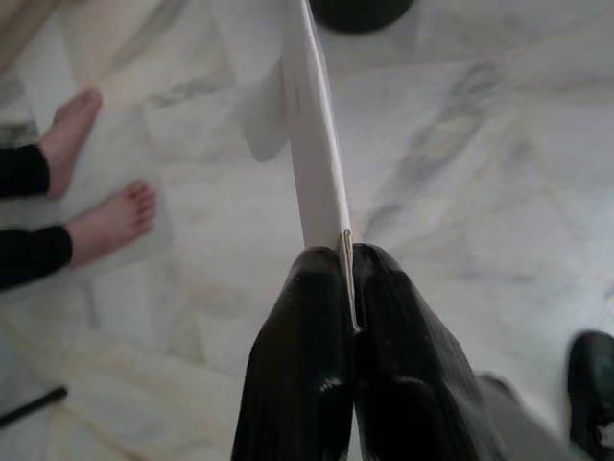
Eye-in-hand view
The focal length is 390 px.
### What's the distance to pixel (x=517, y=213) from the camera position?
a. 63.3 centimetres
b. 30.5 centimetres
a

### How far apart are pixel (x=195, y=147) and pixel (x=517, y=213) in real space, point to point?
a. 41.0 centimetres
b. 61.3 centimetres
b

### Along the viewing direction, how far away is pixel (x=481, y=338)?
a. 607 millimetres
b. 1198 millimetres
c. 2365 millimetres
a

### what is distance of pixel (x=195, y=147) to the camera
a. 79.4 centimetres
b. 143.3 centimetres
a

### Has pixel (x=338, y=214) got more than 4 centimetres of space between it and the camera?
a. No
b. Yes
b

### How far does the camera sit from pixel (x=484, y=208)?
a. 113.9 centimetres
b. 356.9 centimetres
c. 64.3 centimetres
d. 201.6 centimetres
c

